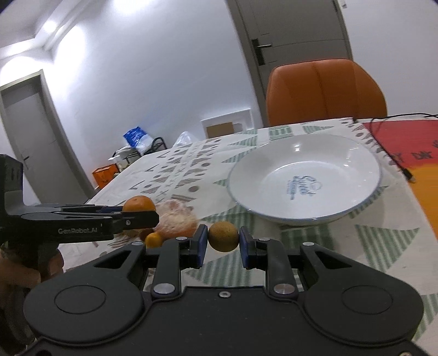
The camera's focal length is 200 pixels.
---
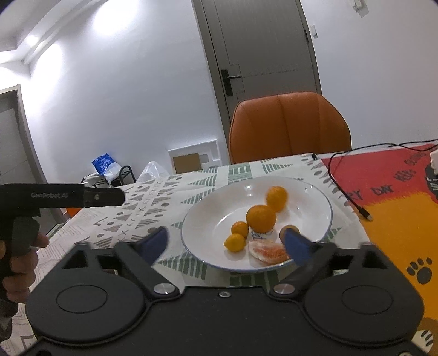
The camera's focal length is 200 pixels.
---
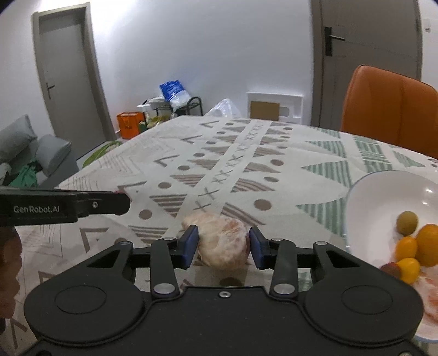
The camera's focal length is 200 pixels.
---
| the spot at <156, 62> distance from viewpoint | 1766 mm |
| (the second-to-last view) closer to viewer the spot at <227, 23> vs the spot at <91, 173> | The spot at <227, 23> |
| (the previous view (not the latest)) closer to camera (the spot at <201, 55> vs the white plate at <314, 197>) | The white plate at <314, 197> |
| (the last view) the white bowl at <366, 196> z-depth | 174 mm |
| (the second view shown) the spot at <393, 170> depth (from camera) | 345 mm |
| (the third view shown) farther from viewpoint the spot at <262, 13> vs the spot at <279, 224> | The spot at <262, 13> |
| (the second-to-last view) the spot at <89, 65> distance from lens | 1493 mm |
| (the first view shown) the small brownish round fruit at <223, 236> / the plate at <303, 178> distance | 203 mm |
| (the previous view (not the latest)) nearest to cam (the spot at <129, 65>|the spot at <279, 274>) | The spot at <279, 274> |
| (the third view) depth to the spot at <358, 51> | 995 mm |
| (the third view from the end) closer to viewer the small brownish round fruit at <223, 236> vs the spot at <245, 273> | The small brownish round fruit at <223, 236> |
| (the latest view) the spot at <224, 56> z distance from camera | 1487 mm |
